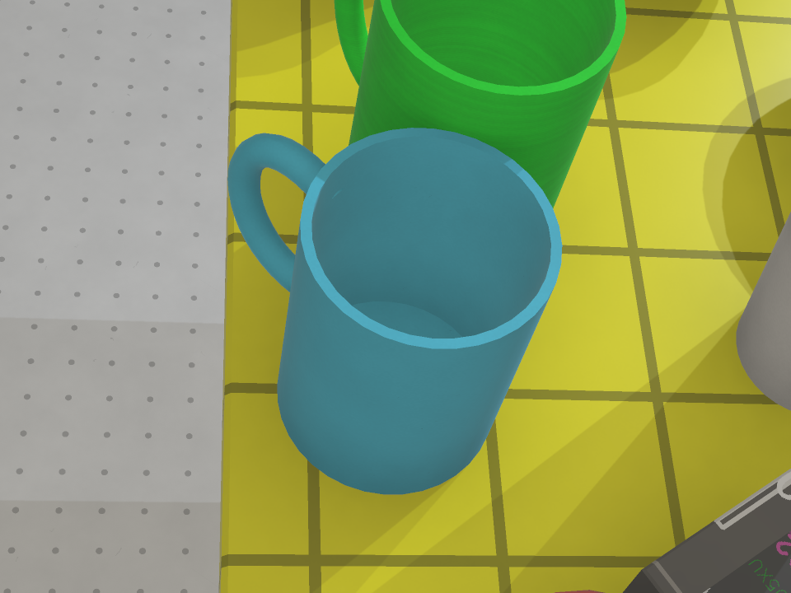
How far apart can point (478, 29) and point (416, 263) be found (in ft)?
0.260

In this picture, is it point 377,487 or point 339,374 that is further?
point 377,487

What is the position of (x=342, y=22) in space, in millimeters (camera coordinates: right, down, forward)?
(-18, -93, 467)

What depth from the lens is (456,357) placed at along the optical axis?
1.158ft

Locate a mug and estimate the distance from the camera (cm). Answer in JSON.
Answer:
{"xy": [411, 271], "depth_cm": 44.1}

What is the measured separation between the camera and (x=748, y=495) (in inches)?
17.45

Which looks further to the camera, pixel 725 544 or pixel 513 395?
pixel 513 395

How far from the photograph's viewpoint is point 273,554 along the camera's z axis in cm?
41.1

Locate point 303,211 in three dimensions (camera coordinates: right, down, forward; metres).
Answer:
(-0.024, -0.022, 0.364)

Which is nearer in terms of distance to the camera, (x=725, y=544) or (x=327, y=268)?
(x=725, y=544)

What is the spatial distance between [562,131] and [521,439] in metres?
0.105

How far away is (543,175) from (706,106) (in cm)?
14.3

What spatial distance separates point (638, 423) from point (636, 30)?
0.567 feet

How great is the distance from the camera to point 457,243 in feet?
1.379

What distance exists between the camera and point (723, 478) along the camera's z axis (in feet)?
1.460

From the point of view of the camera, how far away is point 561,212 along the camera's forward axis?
1.612ft

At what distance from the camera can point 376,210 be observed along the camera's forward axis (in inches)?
16.11

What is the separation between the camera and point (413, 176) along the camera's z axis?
0.398 m
